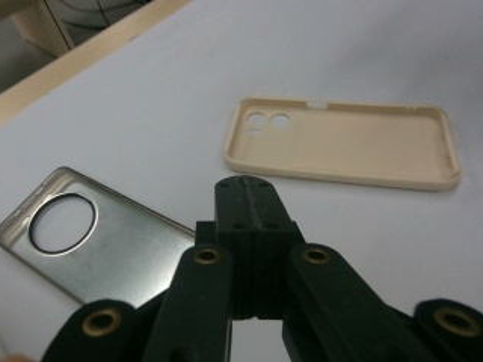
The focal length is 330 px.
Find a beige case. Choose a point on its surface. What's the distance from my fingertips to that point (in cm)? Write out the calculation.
Where the fingertips would meet: pixel (243, 200), depth ≈ 11.2 cm
Beige case: pixel (344, 142), depth ≈ 26.5 cm
Ahead = object depth - fingertip depth = 26.5 - 11.2 = 15.3 cm
Right of the fingertips ≈ 9.7 cm
Down from the fingertips ≈ -3.8 cm
Straight-line distance = √(ahead² + right² + down²) = √(15.3² + 9.7² + (-3.8)²) = 18.5 cm
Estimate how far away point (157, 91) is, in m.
0.34
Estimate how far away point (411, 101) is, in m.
0.28
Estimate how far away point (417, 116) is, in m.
0.27
